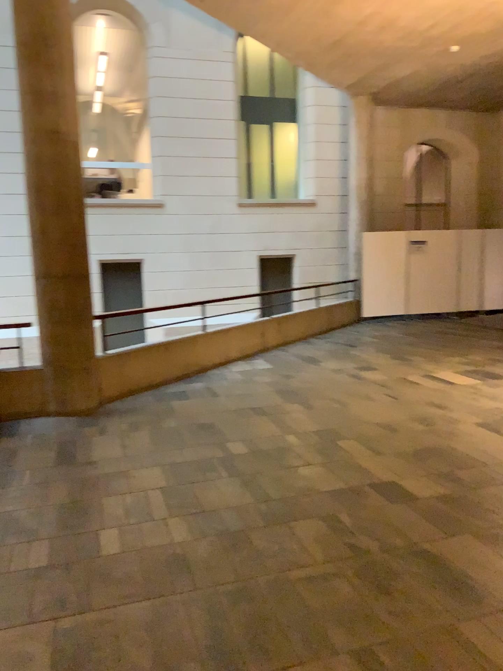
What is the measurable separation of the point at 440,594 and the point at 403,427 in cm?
234

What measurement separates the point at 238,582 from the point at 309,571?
13.7 inches

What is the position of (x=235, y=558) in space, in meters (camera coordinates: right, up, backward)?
(-0.09, -1.14, -2.81)

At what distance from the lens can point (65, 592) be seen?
257 cm

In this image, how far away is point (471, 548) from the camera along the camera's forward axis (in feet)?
9.37

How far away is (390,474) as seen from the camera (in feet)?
12.5

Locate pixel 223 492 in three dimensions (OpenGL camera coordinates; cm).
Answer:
(-19, -103, -357)

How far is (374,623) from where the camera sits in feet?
7.54

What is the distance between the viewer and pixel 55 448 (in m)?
4.52

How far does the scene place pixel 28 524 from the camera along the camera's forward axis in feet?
10.6

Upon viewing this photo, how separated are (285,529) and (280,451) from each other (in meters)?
1.24

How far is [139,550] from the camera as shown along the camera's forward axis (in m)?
2.91

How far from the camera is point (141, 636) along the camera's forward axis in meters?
2.25

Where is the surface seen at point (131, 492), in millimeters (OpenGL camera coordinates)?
(-796, -1042, -3623)

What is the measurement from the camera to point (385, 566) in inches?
107
